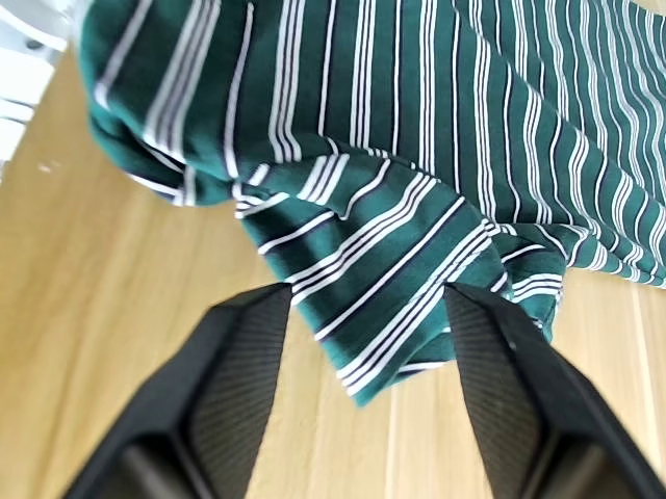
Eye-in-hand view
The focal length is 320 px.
The spot at pixel (208, 121) has a depth from the camera of 12 centimeters.
The distance of the spot at pixel (208, 121) from the spot at pixel (509, 131) is about 18 centimeters.
Looking through the camera, the spot at pixel (380, 299) is about 14 centimeters away.
